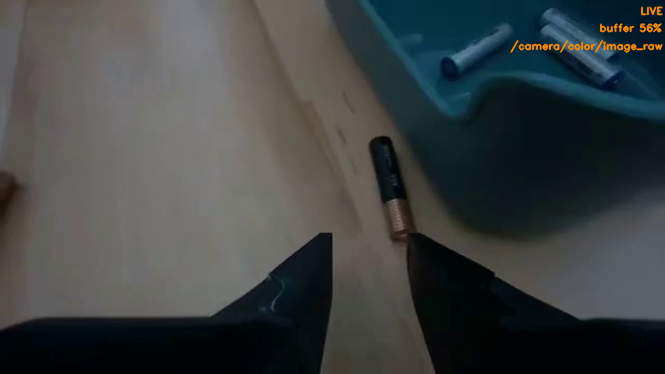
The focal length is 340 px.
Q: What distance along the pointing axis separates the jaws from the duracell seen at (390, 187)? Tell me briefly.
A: Close to 2.9cm.
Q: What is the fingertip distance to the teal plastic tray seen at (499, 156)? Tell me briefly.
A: Around 4.9cm, I'd say.
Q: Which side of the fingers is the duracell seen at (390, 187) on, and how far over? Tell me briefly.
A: Approximately 1.1cm to the right.
